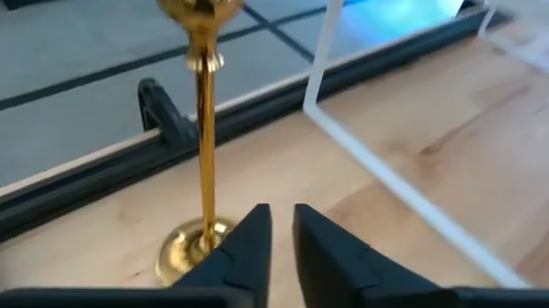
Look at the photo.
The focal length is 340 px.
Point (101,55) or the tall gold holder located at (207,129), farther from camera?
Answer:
point (101,55)
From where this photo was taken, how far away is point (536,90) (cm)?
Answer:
40.9
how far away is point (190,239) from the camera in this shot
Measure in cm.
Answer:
22.1
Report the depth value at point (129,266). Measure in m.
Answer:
0.214
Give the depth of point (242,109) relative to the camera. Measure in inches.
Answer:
12.3
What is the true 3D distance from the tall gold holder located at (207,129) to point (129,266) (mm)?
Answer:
134
